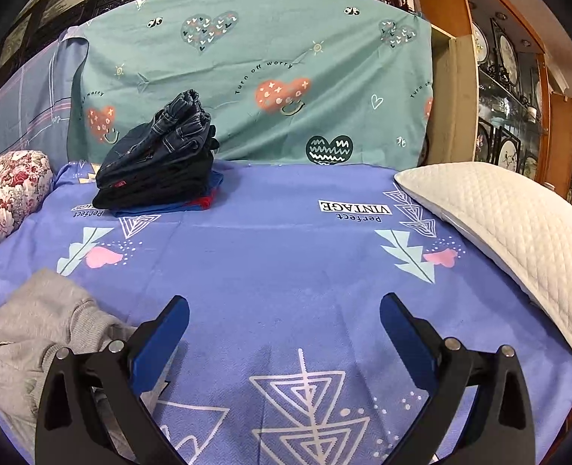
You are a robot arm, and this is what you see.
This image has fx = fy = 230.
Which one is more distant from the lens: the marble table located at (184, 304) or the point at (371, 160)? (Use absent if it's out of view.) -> absent
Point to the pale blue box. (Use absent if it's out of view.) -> absent
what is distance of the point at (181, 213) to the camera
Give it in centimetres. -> 42.4
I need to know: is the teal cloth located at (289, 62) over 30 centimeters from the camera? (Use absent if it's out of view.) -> yes
